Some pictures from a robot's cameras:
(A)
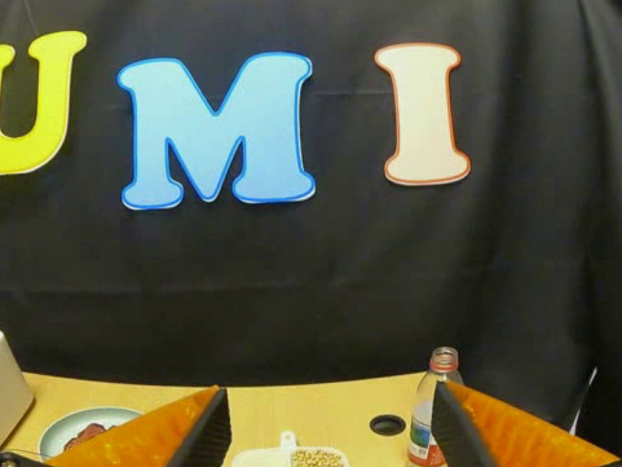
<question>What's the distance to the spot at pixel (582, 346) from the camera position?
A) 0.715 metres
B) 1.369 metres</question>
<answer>A)</answer>
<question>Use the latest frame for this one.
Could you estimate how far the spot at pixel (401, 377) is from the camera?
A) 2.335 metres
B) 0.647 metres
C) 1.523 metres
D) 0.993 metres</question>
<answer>B)</answer>
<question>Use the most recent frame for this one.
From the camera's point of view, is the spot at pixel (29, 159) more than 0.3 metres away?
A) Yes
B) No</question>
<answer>A)</answer>
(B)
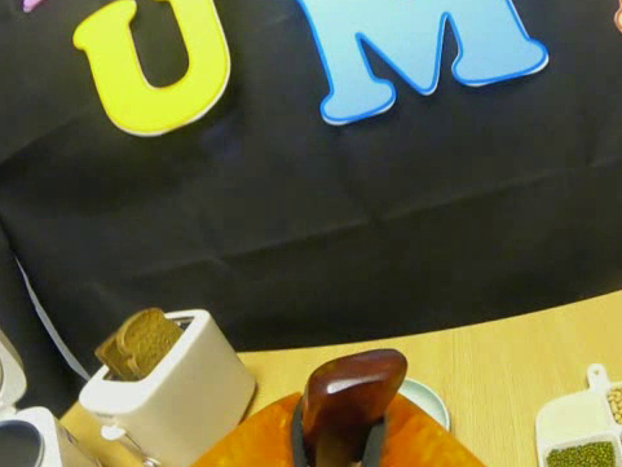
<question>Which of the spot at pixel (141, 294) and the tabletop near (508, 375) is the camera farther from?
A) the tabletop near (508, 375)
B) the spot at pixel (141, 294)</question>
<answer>B)</answer>
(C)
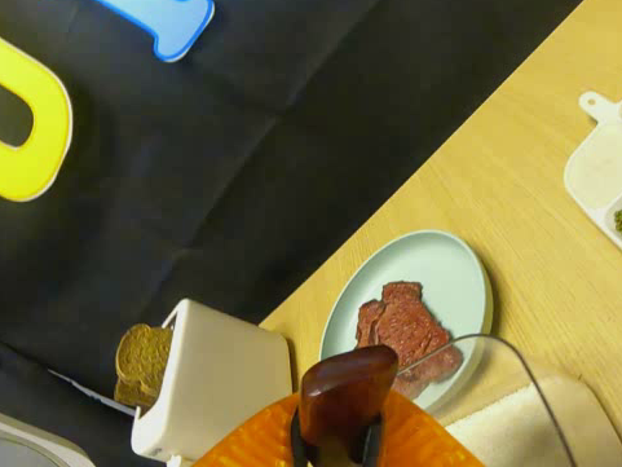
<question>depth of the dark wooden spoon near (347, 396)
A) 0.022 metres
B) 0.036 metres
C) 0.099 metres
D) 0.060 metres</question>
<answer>C)</answer>
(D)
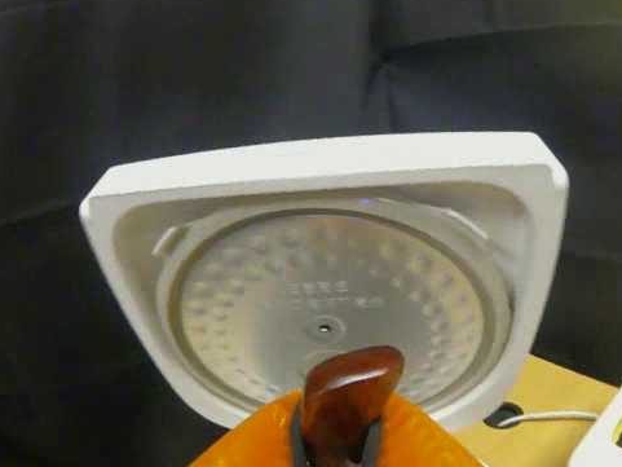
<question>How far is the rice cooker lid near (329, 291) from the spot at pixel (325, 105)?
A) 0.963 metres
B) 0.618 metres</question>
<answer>B)</answer>
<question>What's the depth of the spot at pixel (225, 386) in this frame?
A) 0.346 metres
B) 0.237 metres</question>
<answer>B)</answer>
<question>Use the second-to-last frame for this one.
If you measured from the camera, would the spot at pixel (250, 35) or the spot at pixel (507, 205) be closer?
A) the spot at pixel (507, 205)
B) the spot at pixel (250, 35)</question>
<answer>A)</answer>
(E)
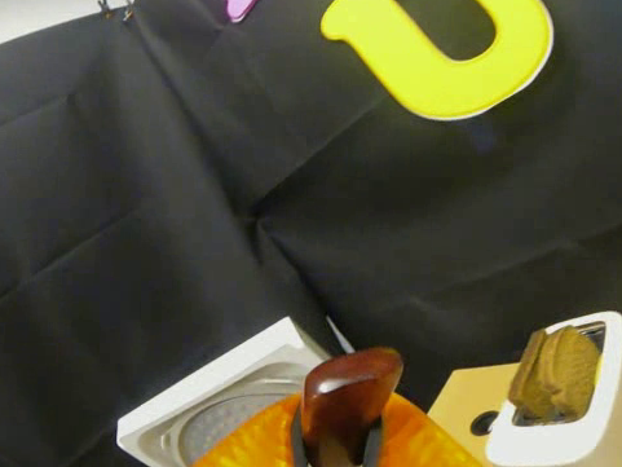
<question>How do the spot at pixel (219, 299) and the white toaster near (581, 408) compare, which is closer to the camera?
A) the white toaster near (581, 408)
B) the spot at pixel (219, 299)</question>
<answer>A)</answer>
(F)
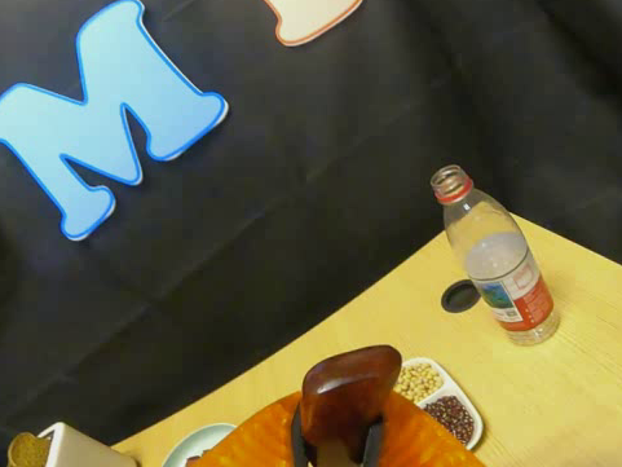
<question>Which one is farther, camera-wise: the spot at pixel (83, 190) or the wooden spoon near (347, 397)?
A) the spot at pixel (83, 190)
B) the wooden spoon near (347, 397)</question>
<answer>A)</answer>
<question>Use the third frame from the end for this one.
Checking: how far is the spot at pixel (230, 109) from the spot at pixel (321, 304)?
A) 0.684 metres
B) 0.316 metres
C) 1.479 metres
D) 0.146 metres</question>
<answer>A)</answer>
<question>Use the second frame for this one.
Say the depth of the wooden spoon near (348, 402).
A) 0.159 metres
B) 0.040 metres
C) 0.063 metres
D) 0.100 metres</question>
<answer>D)</answer>
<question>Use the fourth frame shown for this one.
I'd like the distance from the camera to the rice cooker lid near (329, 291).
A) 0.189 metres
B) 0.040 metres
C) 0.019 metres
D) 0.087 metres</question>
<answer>A)</answer>
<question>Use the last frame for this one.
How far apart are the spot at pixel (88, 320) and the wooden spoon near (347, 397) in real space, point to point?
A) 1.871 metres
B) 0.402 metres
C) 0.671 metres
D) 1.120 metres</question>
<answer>C)</answer>
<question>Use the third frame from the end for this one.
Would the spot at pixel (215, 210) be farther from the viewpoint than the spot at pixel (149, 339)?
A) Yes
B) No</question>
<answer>B)</answer>
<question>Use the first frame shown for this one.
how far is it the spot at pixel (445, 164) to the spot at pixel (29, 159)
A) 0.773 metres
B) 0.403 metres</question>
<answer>A)</answer>
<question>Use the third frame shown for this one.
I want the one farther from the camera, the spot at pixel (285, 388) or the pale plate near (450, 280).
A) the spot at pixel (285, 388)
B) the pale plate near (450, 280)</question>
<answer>A)</answer>
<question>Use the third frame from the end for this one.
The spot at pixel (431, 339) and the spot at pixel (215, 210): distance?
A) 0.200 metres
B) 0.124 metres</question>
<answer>B)</answer>
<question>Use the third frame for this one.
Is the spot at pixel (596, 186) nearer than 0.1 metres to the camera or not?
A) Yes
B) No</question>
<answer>B)</answer>
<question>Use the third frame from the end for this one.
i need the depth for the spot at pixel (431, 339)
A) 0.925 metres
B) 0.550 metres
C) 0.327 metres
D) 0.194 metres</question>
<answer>D)</answer>
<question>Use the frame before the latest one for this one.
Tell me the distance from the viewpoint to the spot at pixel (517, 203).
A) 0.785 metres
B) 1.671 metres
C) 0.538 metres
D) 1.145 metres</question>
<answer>C)</answer>
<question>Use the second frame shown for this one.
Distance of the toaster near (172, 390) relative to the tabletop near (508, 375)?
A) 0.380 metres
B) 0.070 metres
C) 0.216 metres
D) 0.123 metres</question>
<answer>A)</answer>
